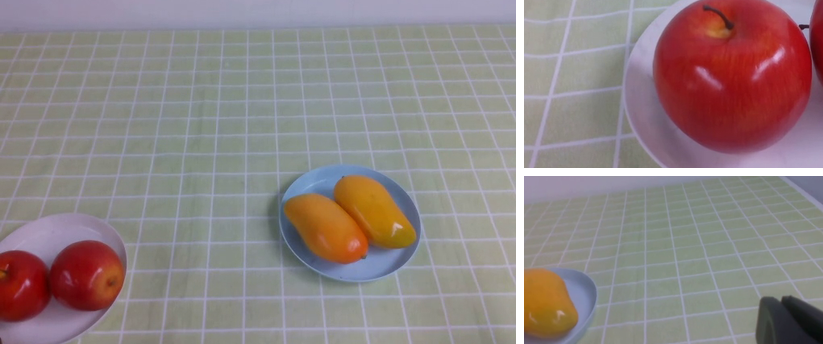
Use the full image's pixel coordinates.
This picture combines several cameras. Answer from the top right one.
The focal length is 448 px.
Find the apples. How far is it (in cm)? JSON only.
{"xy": [731, 69], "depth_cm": 20.0}
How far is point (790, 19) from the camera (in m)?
0.232
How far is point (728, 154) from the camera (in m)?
0.245
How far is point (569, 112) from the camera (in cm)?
28.1
